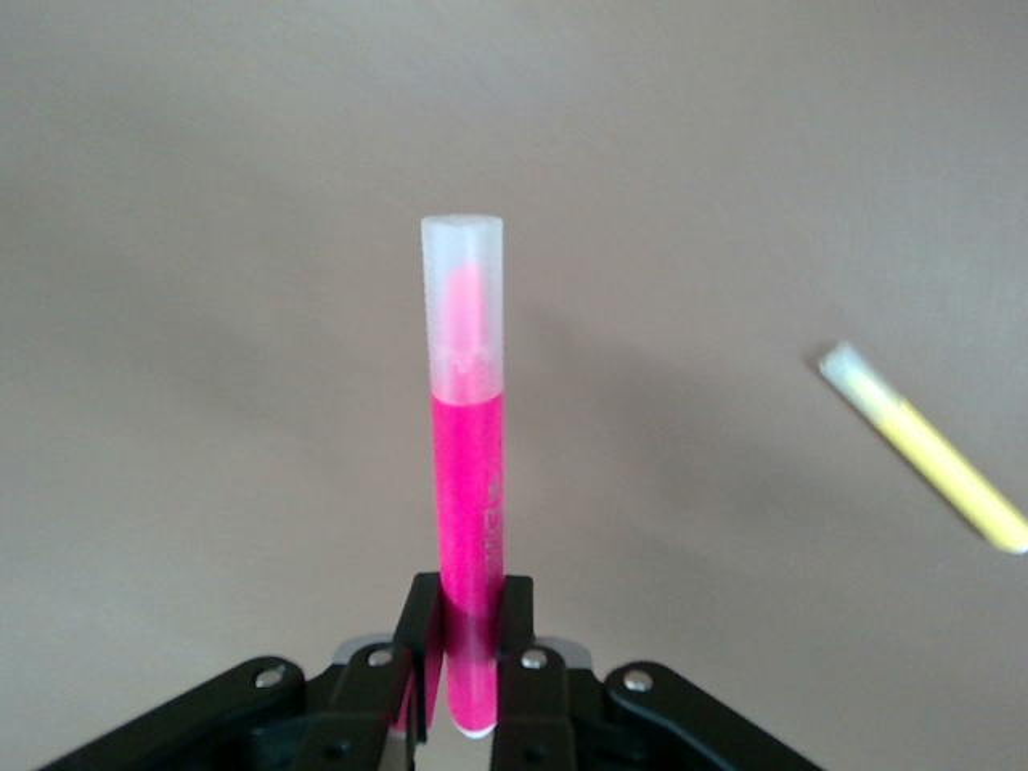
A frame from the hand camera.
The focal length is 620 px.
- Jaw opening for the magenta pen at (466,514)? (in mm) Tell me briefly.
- The magenta pen at (466,514) has a width of 15 millimeters.
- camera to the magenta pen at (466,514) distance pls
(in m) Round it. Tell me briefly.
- The camera is separated from the magenta pen at (466,514) by 0.14 meters.
